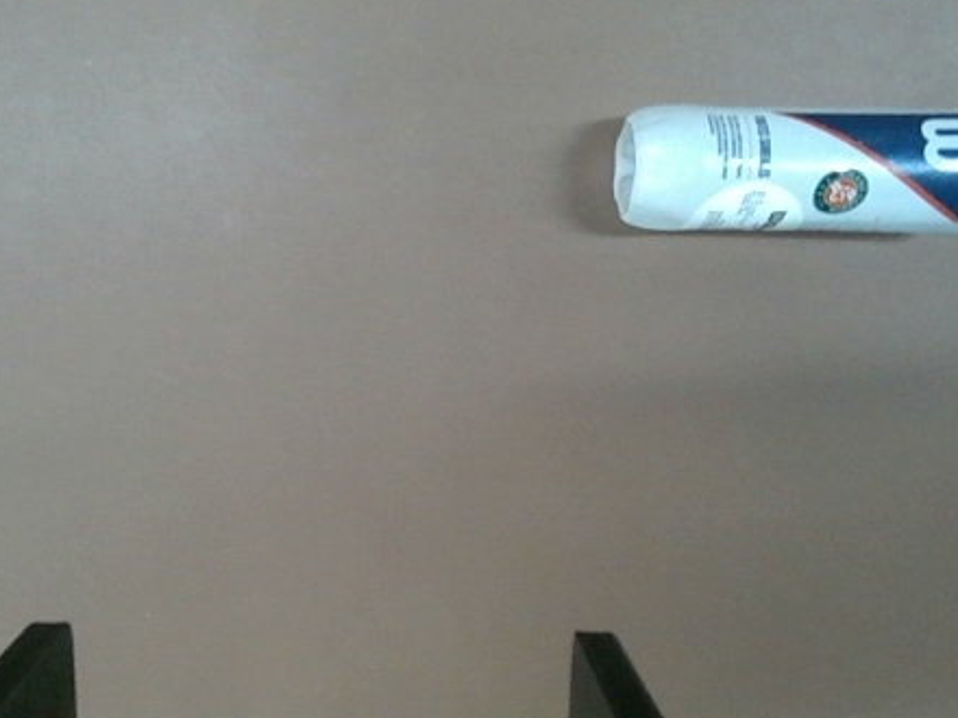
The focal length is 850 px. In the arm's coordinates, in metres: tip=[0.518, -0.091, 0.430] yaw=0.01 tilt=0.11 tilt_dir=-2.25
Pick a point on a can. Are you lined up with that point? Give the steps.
Can: pixel (697, 166)
Spot straight below the gripper: (405, 341)
Error right in the picture: about 0.174 m
Error up in the picture: about 0.112 m
Picture right, in the arm's axes = (cos(yaw), sin(yaw)) = (cos(0.01), sin(0.01)) = (1.000, 0.010)
Picture up, in the arm's axes = (-sin(yaw), cos(yaw)) = (-0.010, 1.000)
Move = error right * picture right + error up * picture up = 0.174 * (1.000, 0.010) + 0.112 * (-0.010, 1.000) = (0.173, 0.114) m
Target = tip + move = (0.518, -0.091) + (0.173, 0.114) = (0.691, 0.023) m
Length of the move = sqrt(0.173^2 + 0.114^2) = 0.207 m
Lined up (within 0.02 m)? 0.207 >= 0.02, so no
